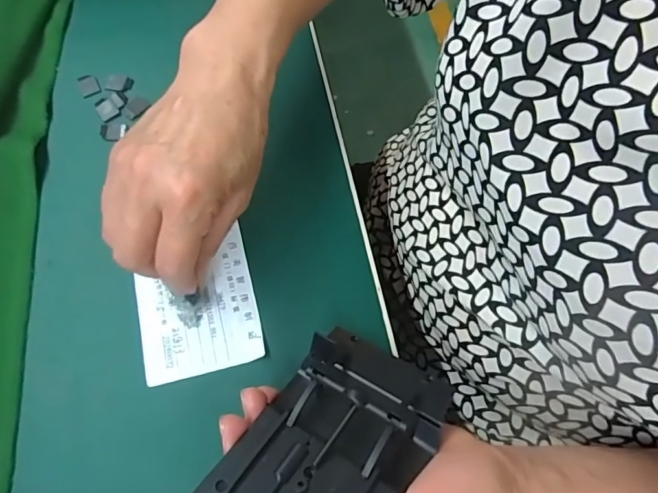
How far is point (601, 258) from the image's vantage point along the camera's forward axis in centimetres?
19.2

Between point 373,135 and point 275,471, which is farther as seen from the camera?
point 373,135

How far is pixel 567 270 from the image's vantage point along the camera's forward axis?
198 mm

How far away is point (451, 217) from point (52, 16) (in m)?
0.342

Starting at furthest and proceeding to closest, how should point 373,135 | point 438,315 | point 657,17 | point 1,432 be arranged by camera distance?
1. point 373,135
2. point 438,315
3. point 1,432
4. point 657,17

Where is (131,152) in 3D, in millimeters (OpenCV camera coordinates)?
(-98, -46, 225)

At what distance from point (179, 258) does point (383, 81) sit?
3.620ft

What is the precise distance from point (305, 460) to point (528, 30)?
20.3cm

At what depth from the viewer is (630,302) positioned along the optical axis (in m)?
0.184

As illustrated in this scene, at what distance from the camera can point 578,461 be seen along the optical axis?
0.818 feet

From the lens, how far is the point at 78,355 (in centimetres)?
28.0

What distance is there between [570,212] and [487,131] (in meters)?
0.049

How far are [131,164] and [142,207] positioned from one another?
22 mm

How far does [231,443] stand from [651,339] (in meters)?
0.171

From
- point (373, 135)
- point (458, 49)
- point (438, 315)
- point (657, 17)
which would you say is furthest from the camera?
point (373, 135)

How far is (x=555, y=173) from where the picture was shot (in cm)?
20.3

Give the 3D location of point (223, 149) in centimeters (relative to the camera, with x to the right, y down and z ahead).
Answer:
(-5.2, -4.7, 22.6)

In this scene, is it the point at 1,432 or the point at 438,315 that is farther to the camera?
the point at 438,315

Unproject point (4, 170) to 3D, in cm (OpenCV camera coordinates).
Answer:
(-21.7, -5.1, 30.1)

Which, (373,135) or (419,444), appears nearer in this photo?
(419,444)

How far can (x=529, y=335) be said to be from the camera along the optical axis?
0.250 metres

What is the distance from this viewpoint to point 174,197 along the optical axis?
214 mm

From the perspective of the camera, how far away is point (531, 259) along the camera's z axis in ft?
0.703
